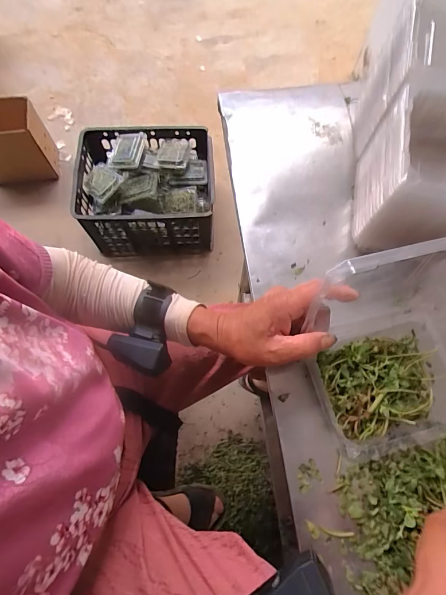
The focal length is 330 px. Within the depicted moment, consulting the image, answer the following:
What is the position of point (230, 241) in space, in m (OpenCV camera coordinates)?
(0.035, -0.251, 1.477)

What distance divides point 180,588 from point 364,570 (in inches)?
6.53

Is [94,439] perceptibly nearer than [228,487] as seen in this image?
Yes

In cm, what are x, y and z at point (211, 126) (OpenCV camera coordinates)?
(-5.4, -78.9, 151.4)

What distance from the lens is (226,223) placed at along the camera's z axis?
147.7 cm

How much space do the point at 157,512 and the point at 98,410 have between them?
6.11 inches

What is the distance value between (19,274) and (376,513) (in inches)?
15.59

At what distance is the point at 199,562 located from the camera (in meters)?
0.32

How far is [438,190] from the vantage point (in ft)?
0.88

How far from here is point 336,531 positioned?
0.30 m

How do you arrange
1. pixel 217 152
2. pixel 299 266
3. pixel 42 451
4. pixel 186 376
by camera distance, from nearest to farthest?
1. pixel 42 451
2. pixel 299 266
3. pixel 186 376
4. pixel 217 152

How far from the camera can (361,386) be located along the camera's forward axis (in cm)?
32.2

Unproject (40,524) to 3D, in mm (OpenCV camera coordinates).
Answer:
(-130, 162, 235)

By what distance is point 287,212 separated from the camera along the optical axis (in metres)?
0.42

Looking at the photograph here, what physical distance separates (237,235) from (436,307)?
114.7 centimetres

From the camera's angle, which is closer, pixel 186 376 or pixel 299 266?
pixel 299 266

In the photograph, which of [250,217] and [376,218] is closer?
[376,218]

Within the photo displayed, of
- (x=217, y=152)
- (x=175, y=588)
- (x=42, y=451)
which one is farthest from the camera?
(x=217, y=152)

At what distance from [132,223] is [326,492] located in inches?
39.01

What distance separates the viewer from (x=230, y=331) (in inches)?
12.93

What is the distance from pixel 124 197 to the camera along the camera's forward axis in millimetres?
1150

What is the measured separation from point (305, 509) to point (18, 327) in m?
0.31

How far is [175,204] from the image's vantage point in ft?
3.89
